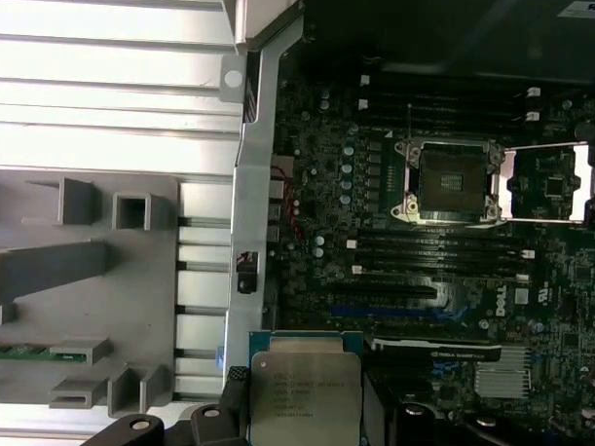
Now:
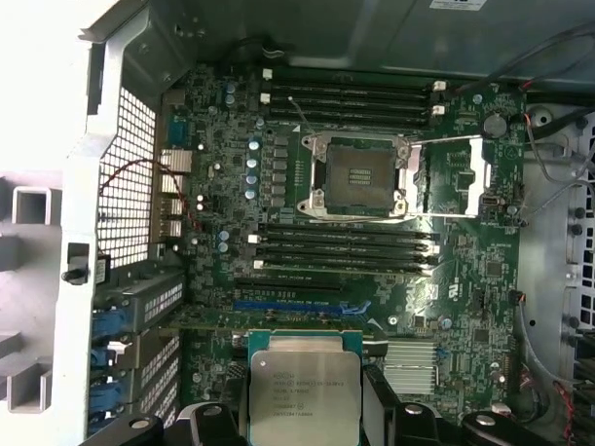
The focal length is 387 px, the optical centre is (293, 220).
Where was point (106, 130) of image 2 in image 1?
[262, 138]
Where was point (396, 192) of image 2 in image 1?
[488, 197]
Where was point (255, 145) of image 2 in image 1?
[350, 151]
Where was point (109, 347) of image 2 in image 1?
hidden
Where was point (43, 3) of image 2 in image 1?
[131, 9]
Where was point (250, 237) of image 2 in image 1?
[349, 242]
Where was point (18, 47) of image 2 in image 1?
[107, 52]
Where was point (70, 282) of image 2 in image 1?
[240, 291]
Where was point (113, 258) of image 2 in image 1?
hidden
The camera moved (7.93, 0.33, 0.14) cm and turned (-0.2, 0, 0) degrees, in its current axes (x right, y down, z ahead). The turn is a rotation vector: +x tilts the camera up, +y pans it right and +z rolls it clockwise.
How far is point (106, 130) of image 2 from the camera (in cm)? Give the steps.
Match in image 1: (262, 138)
Lens distortion: small
Without the rotation = (262, 138) rotated by (0.2, 0, 0) degrees = (262, 137)
Disparity in x = 262 - 106 = 156 px
Pixels from centre = 262 - 293 = -31 px
Depth = (focal length * move right - pixels from centre * move ahead) / disparity = (387 * 7.93 - (-31) * 0.14) / 156 = (3068.91 - (-4.34)) / 156 = 3073.25 / 156 = 19.7 cm
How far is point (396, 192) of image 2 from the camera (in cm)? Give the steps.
Match in image 1: (488, 197)
Lens distortion: small
Without the rotation = (488, 197) rotated by (0.2, 0, 0) degrees = (488, 196)
Disparity in x = 488 - 396 = 92 px
Pixels from centre = 488 - 293 = 195 px
Depth = (focal length * move right - pixels from centre * move ahead) / disparity = (387 * 7.93 - 195 * 0.14) / 92 = (3068.91 - 27.3) / 92 = 3041.61 / 92 = 33.1 cm
